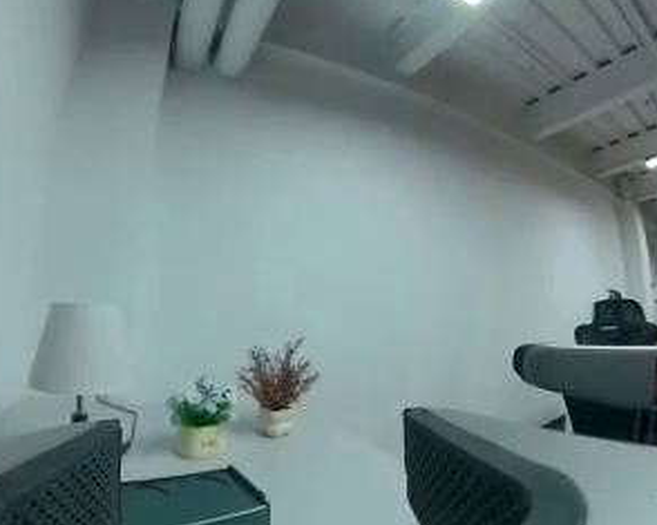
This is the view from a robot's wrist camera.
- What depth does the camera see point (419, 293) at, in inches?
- Around 78.8 in.
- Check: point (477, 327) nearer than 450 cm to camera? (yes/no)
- yes
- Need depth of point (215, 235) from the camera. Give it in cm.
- About 144.1 cm from the camera.
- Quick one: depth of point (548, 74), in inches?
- I'd say 94.1 in.
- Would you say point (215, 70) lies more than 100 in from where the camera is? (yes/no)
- no
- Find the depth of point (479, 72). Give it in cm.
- It's 240.0 cm away.
